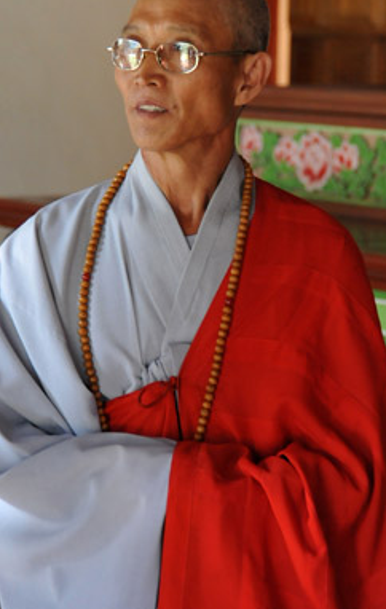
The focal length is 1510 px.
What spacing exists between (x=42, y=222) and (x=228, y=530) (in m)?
0.42

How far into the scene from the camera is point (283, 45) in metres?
8.80

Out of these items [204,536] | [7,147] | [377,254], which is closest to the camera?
[204,536]

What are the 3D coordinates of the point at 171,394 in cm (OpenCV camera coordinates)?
(-2, 10, 165)

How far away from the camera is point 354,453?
1.63 m

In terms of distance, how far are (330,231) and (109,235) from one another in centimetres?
25

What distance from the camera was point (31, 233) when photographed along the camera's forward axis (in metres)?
1.71

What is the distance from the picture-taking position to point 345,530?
1620mm

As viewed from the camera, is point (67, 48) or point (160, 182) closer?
point (160, 182)

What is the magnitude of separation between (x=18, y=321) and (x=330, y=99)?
2505 millimetres

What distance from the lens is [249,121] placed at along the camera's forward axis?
4278mm

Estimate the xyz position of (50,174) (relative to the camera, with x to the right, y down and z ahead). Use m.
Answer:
(-0.71, -0.64, 7.47)

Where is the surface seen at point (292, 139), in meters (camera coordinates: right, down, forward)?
(0.28, -0.46, 4.16)

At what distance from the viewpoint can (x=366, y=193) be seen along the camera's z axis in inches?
156

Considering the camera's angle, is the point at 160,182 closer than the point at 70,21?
Yes

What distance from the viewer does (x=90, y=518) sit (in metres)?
1.59

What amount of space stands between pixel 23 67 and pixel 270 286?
5.81 m

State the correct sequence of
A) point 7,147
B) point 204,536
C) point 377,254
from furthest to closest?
point 7,147 → point 377,254 → point 204,536

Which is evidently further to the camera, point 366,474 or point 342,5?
point 342,5

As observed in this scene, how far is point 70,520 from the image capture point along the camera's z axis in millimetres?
1591

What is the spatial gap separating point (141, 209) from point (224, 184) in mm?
100

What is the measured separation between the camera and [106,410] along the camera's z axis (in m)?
1.68

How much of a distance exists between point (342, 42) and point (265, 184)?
22.0 feet
